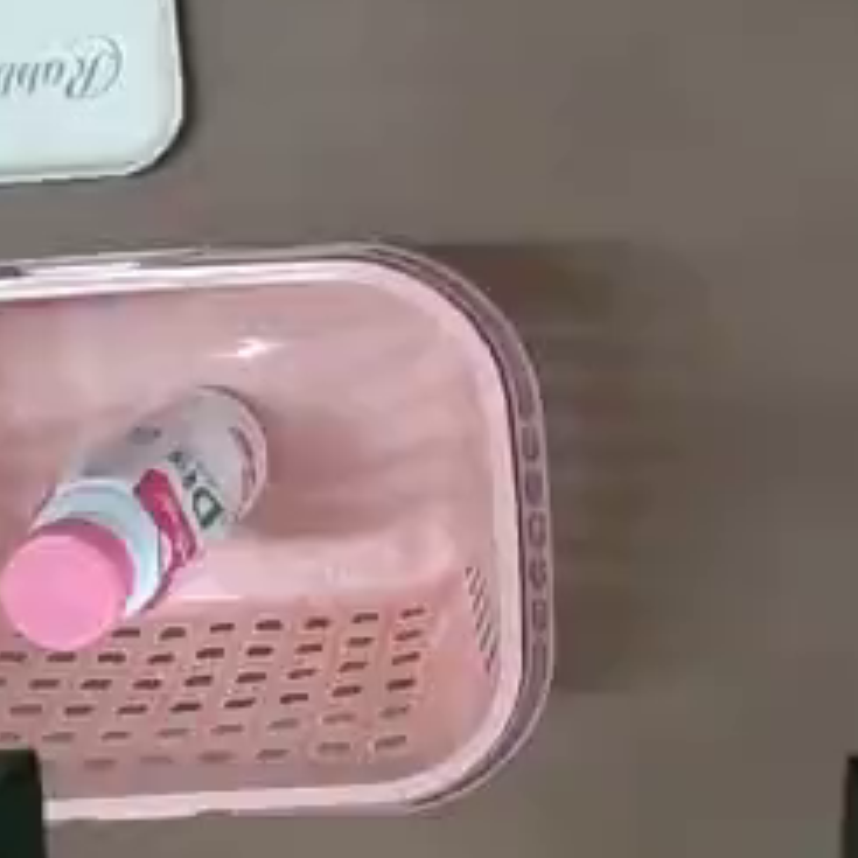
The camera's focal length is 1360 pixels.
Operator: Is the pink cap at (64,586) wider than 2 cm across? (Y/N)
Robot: Y
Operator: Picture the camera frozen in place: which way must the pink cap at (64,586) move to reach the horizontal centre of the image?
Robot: right
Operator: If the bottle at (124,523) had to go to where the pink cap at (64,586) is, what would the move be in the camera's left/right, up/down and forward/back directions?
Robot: left: 1 cm / down: 2 cm / back: 2 cm
